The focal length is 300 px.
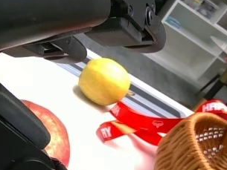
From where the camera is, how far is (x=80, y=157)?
0.971ft

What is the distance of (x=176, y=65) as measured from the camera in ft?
12.841

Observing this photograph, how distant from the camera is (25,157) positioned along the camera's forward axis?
9.6 centimetres

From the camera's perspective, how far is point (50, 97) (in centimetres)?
34.7

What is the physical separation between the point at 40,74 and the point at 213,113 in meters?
0.214

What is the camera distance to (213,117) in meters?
0.327

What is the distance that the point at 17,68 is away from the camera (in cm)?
35.4

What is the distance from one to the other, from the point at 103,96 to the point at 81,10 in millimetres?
301

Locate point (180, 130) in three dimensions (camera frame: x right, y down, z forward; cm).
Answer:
(6.1, 4.3, 27.0)

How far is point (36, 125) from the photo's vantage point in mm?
104

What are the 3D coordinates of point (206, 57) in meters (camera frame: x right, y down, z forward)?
(1.206, -0.355, 3.866)

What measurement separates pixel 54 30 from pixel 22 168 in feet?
0.153

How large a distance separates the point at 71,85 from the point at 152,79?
2929mm

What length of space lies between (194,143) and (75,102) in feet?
0.575

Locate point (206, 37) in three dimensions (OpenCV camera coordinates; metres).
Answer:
(1.170, -0.598, 3.759)

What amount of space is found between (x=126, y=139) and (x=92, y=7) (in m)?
0.295

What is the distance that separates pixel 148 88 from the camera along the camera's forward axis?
0.573m

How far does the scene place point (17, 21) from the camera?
6.8cm
